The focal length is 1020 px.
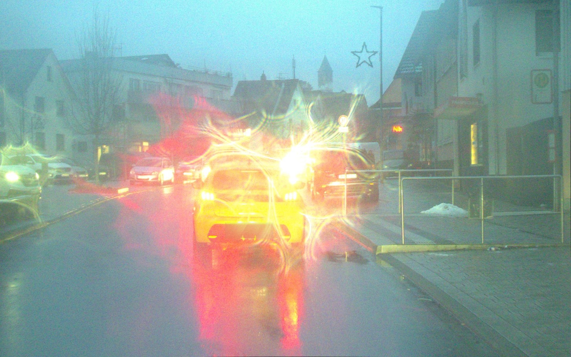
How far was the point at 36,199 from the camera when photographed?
2497cm

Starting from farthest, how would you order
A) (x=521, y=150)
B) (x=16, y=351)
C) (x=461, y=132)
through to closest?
(x=461, y=132) → (x=521, y=150) → (x=16, y=351)

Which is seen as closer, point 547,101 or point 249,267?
point 249,267

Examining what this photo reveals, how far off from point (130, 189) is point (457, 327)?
3564 cm

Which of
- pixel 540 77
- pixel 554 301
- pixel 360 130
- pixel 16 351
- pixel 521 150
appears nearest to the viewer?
pixel 16 351

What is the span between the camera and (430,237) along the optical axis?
16719 millimetres

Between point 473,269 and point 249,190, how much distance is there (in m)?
3.50

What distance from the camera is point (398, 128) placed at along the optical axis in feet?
232

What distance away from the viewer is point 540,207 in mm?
25364

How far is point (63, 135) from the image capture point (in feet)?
261

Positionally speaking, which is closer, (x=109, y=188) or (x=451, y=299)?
(x=451, y=299)

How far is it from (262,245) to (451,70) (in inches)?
1280

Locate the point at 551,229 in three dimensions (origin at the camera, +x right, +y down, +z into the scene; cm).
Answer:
(500, 102, 1901)

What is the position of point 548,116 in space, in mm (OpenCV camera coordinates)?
(7379, -1613, 28425)

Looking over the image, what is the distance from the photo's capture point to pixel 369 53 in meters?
49.0

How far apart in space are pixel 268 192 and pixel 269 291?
1.42 meters

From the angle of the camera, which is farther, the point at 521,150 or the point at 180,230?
the point at 521,150

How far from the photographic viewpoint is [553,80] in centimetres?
2291

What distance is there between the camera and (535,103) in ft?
93.3

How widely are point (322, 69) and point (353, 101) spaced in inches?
100

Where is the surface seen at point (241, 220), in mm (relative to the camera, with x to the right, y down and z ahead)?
(-604, 644, 14693)

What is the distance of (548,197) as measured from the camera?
27.4 m

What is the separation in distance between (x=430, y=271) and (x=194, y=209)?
11.9 feet
